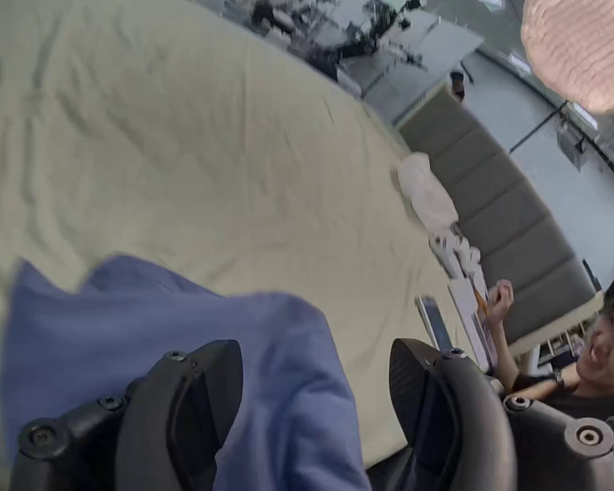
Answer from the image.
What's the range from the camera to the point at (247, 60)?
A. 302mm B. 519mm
B.
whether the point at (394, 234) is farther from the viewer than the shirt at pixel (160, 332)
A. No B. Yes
B.
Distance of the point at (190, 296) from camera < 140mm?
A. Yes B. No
B.
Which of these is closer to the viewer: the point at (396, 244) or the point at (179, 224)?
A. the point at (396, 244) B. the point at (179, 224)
B.
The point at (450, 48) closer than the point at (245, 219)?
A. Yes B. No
B.
